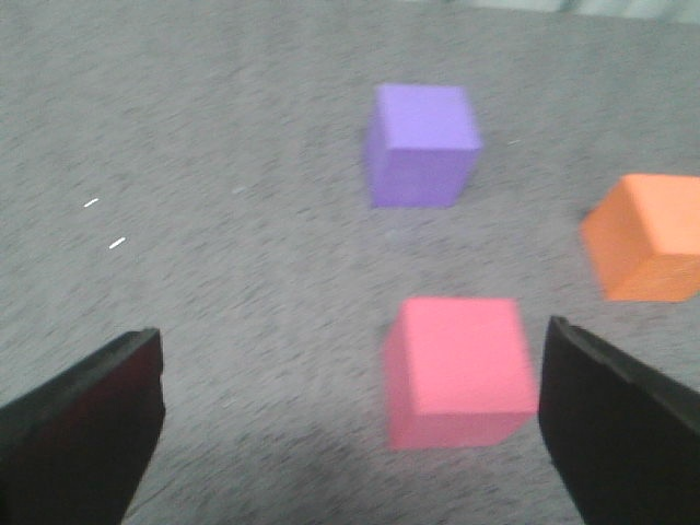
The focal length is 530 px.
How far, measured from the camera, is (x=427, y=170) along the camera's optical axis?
357mm

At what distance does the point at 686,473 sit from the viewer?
70 millimetres

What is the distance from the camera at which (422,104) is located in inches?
14.29

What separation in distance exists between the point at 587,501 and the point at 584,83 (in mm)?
491

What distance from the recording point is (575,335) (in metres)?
0.098

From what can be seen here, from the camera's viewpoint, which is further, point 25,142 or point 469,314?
point 25,142

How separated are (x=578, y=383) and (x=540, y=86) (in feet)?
1.489

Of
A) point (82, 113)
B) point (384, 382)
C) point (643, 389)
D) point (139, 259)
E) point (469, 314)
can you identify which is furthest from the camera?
point (82, 113)

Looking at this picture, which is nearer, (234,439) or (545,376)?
(545,376)

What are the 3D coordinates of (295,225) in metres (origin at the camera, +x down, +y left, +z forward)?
(-0.008, 0.037, 0.364)

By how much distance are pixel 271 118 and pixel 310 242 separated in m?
0.121

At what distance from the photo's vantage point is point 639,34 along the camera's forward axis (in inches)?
22.50

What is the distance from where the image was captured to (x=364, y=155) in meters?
0.402

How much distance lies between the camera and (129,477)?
0.303ft

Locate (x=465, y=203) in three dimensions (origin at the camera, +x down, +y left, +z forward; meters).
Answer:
(-0.025, -0.085, 0.397)

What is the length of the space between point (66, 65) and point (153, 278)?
0.705 feet

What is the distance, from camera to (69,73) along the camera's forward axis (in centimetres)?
42.0

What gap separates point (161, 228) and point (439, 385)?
20.6 centimetres

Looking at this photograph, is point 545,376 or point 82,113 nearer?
point 545,376

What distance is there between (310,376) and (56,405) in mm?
237

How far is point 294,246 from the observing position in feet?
1.163

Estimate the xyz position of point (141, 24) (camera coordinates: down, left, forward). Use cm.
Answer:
(-18.4, 18.1, 46.7)

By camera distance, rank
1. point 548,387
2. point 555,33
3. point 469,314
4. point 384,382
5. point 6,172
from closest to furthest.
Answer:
1. point 548,387
2. point 469,314
3. point 384,382
4. point 6,172
5. point 555,33
